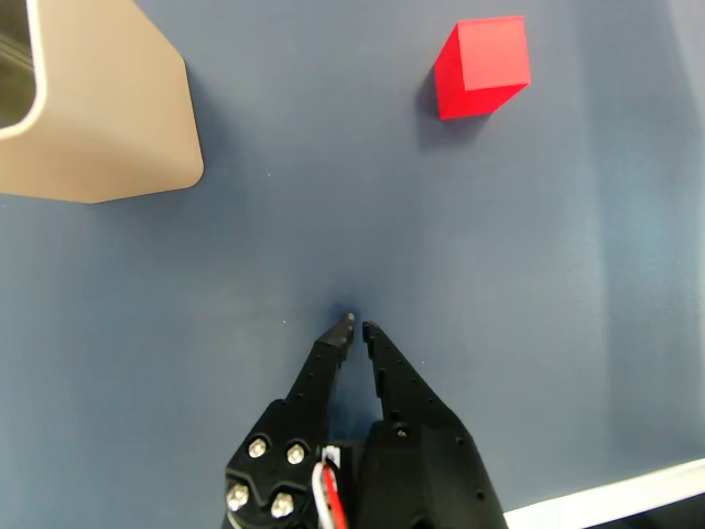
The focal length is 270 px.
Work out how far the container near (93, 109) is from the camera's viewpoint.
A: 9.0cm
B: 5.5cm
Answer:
A
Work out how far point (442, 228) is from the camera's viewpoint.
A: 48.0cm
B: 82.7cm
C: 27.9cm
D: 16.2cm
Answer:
D
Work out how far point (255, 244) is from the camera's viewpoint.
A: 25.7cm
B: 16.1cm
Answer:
B
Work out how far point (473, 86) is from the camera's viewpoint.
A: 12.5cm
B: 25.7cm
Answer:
A
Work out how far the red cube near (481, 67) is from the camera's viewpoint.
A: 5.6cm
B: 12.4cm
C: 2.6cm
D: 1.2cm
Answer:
B
